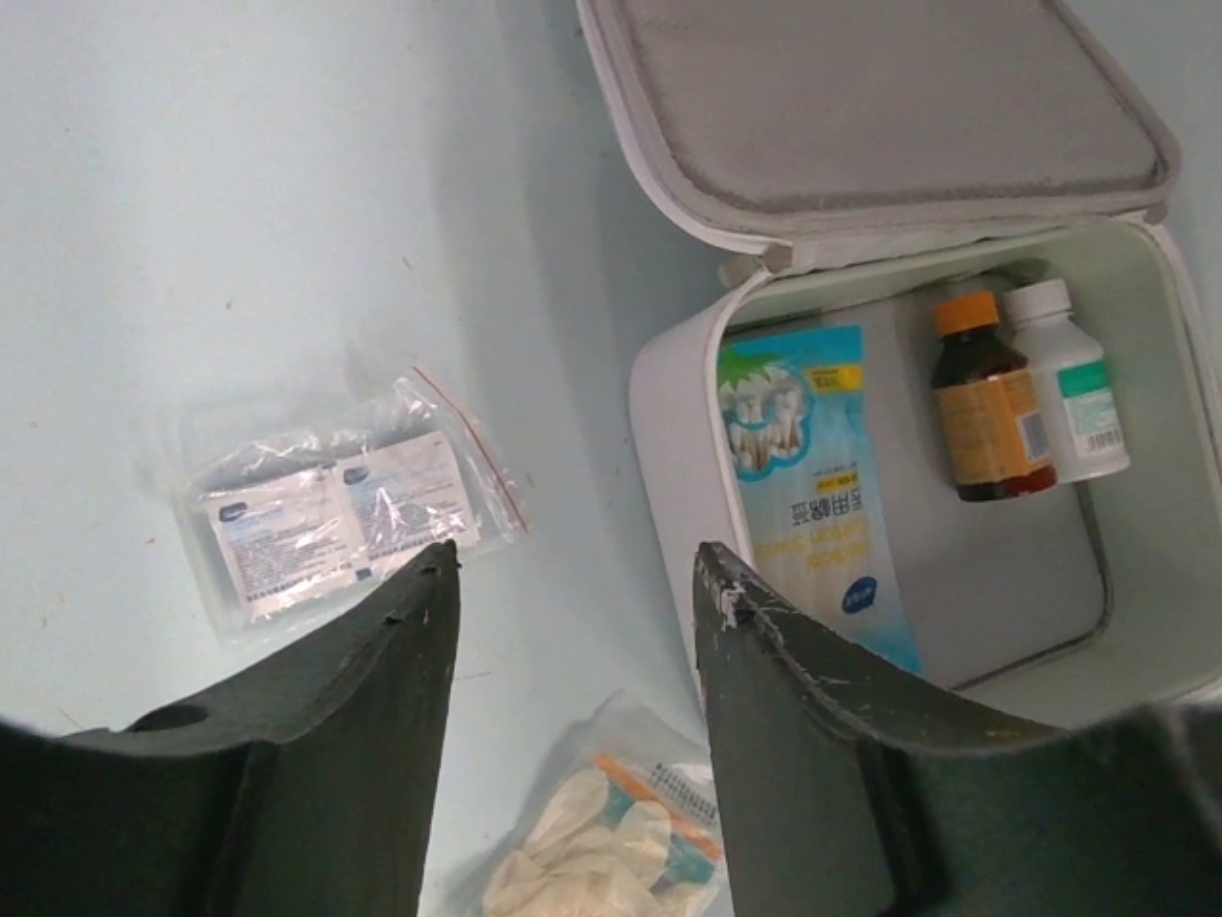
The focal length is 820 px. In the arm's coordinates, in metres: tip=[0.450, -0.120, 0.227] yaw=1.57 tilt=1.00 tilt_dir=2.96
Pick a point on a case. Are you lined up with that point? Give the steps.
Case: pixel (905, 144)
Spot straight below the gripper: (446, 554)
Offset right in the picture: about 0.175 m
Offset up in the picture: about 0.167 m
Picture right, in the arm's axes = (cos(yaw), sin(yaw)) = (cos(1.57), sin(1.57)) = (0.001, 1.000)
Picture up, in the arm's axes = (-sin(yaw), cos(yaw)) = (-1.000, 0.001)
Move = offset right * picture right + offset up * picture up = 0.175 * (0.001, 1.000) + 0.167 * (-1.000, 0.001) = (-0.167, 0.175) m
Goal = tip + move = (0.450, -0.120) + (-0.167, 0.175) = (0.283, 0.055) m
Length of the move = sqrt((-0.167)^2 + 0.175^2) = 0.242 m
Lined up (within 0.02 m)? 0.242 >= 0.02, so no
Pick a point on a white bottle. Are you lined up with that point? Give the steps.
White bottle: pixel (1062, 352)
Spot straight below the gripper: (446, 554)
Offset right in the picture: about 0.292 m
Offset up in the picture: about 0.097 m
Picture right, in the arm's axes = (cos(yaw), sin(yaw)) = (cos(1.57), sin(1.57)) = (0.001, 1.000)
Picture up, in the arm's axes = (-sin(yaw), cos(yaw)) = (-1.000, 0.001)
Move = offset right * picture right + offset up * picture up = 0.292 * (0.001, 1.000) + 0.097 * (-1.000, 0.001) = (-0.097, 0.292) m
Goal = tip + move = (0.450, -0.120) + (-0.097, 0.292) = (0.353, 0.172) m
Length of the move = sqrt((-0.097)^2 + 0.292^2) = 0.308 m
Lined up (within 0.02 m)? 0.308 >= 0.02, so no
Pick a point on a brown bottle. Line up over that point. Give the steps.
Brown bottle: pixel (995, 430)
Spot straight below the gripper: (446, 554)
Offset right in the picture: about 0.251 m
Offset up in the picture: about 0.057 m
Picture right, in the arm's axes = (cos(yaw), sin(yaw)) = (cos(1.57), sin(1.57)) = (0.001, 1.000)
Picture up, in the arm's axes = (-sin(yaw), cos(yaw)) = (-1.000, 0.001)
Move = offset right * picture right + offset up * picture up = 0.251 * (0.001, 1.000) + 0.057 * (-1.000, 0.001) = (-0.057, 0.251) m
Goal = tip + move = (0.450, -0.120) + (-0.057, 0.251) = (0.393, 0.131) m
Length of the move = sqrt((-0.057)^2 + 0.251^2) = 0.257 m
Lined up before the move (within 0.02 m)? 0.257 >= 0.02, so no
